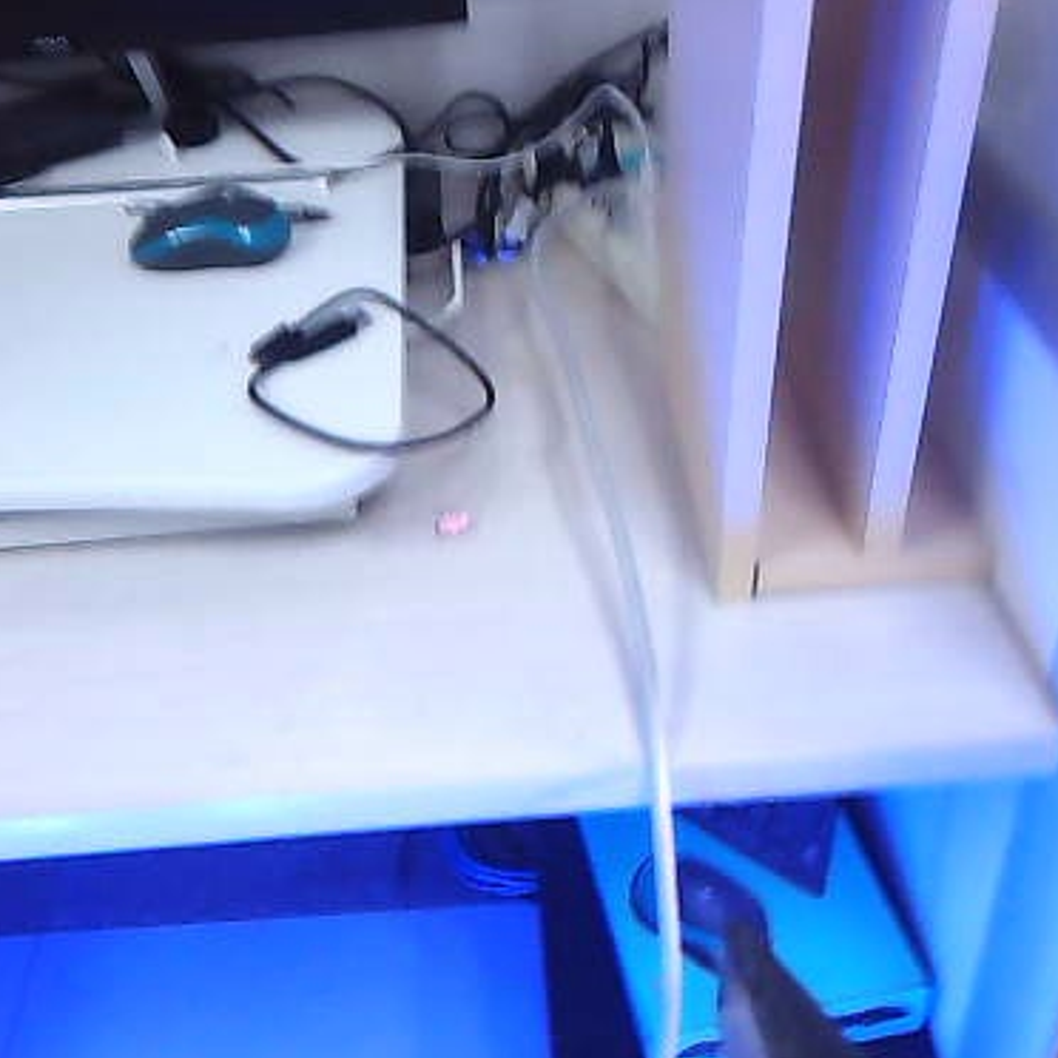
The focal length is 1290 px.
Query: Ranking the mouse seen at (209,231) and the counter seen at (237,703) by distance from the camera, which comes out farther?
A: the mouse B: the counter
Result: A: the mouse
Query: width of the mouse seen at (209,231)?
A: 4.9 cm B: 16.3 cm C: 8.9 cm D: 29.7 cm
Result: A: 4.9 cm
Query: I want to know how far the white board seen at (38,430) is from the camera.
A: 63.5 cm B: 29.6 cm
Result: A: 63.5 cm
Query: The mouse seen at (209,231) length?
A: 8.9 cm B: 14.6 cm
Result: A: 8.9 cm
